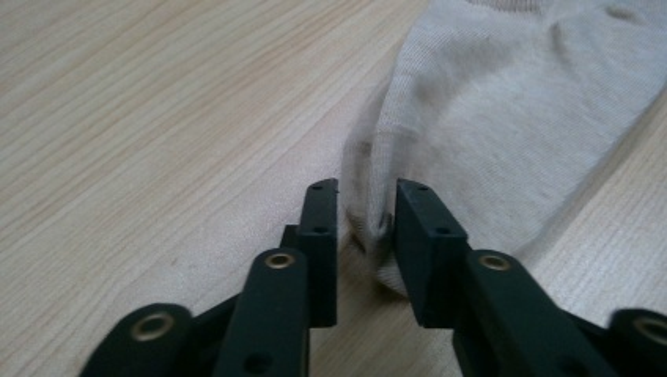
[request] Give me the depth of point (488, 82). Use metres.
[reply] Around 0.127m.
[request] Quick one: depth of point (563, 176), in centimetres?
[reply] Maybe 10.3cm.
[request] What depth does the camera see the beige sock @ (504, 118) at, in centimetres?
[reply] I'd say 11.7cm.
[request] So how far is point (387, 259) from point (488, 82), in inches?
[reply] I'd say 3.1in.
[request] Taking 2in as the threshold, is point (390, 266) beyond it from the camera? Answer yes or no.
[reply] yes
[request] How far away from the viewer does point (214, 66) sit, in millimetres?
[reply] Around 156mm.
